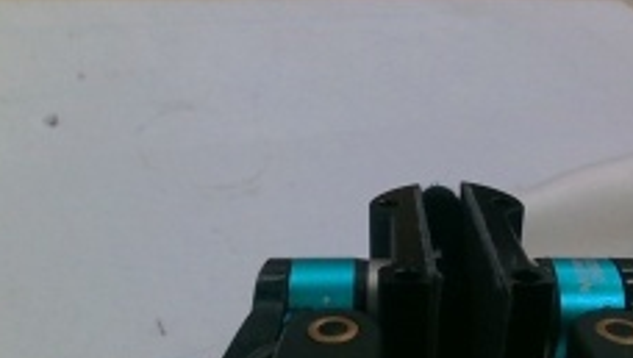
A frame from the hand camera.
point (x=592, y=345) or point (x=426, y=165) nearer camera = point (x=592, y=345)
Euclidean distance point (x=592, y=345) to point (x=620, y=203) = 0.179m
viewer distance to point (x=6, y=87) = 0.245m
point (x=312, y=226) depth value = 0.221m
